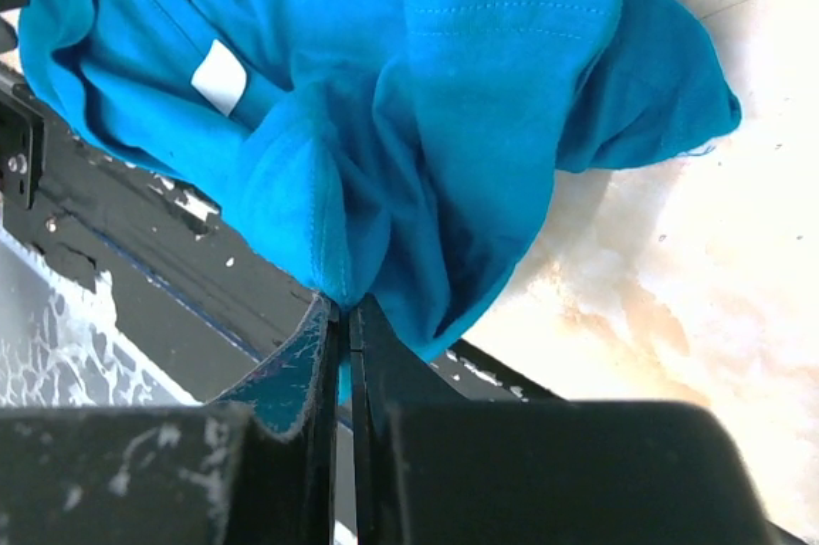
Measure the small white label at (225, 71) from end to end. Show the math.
Actual span: about 2.3 cm
Edges: (208, 100), (235, 56)
Apparent span = sqrt((235 - 208)^2 + (100 - 56)^2) = 52 px
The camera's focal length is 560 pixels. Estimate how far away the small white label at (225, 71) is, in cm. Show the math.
Depth = focal length * actual span / apparent span = 560 * 2.3 / 52 = 24.8 cm
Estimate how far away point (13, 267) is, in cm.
43.8
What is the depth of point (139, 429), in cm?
3.3
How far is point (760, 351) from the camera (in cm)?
16.7
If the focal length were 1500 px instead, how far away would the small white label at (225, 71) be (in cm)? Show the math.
Depth = focal length * actual span / apparent span = 1500 * 2.3 / 52 = 66.3 cm
